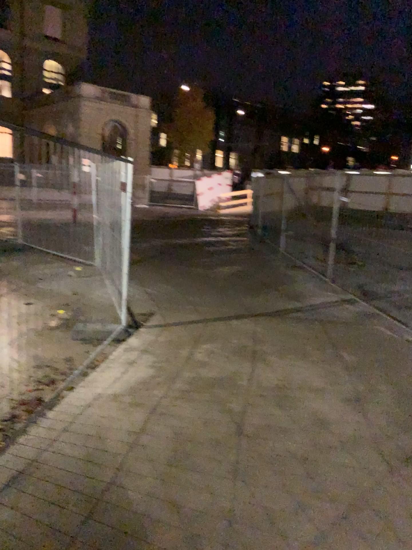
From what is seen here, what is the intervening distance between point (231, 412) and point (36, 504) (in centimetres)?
141

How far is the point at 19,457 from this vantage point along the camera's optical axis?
92.3 inches

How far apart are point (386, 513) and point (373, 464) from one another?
0.43m

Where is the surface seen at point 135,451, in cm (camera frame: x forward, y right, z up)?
(249, -38, -99)

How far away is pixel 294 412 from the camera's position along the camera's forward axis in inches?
123

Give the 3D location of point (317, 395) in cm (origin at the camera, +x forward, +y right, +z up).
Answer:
(346, 85, -95)

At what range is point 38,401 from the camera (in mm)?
3084

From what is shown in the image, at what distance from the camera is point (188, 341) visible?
15.1 ft

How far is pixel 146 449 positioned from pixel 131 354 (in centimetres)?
163

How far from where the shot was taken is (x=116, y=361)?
3.90 metres

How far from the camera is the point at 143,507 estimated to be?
6.72 ft

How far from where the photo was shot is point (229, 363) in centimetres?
405

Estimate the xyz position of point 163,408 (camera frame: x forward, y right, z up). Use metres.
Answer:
(3.05, -0.28, -0.93)

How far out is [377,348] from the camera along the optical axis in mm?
4816

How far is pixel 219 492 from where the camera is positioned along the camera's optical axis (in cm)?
221

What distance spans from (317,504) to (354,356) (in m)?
2.48
